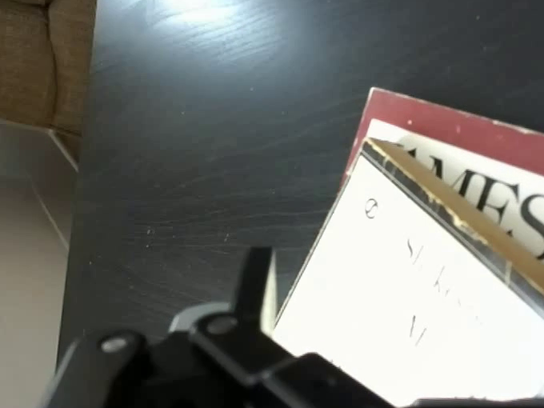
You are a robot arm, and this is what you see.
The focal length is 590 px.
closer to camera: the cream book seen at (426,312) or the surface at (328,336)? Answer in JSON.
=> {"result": "cream book seen at (426,312)"}
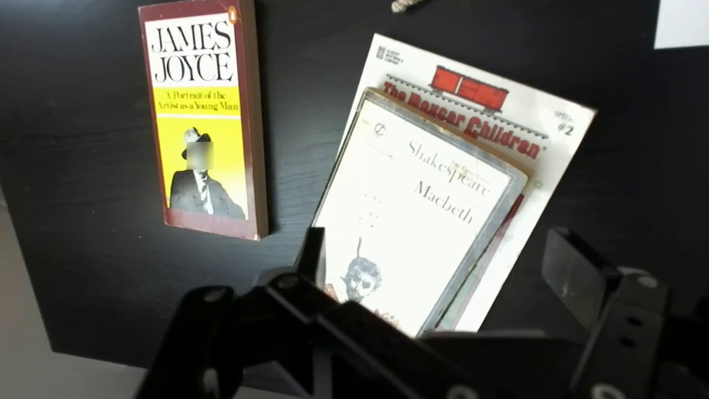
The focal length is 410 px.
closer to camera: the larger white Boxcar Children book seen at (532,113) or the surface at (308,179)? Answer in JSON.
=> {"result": "larger white Boxcar Children book seen at (532,113)"}
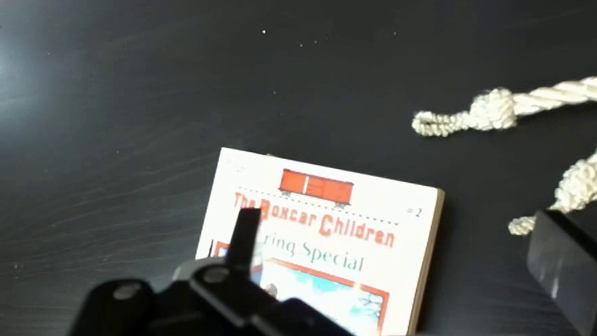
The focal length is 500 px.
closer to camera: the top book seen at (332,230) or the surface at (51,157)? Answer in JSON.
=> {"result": "top book seen at (332,230)"}
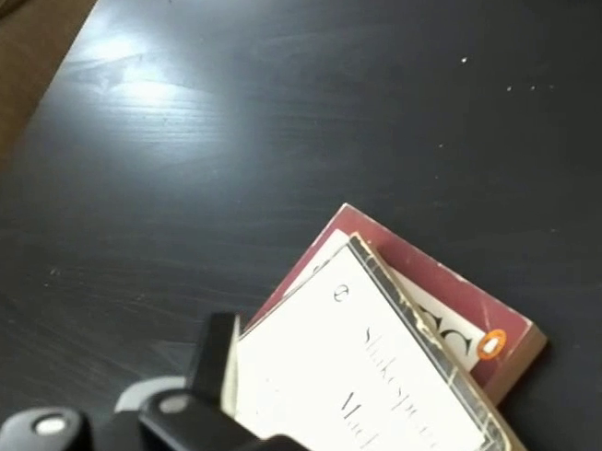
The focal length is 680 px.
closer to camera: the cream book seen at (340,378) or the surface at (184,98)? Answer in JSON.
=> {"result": "cream book seen at (340,378)"}
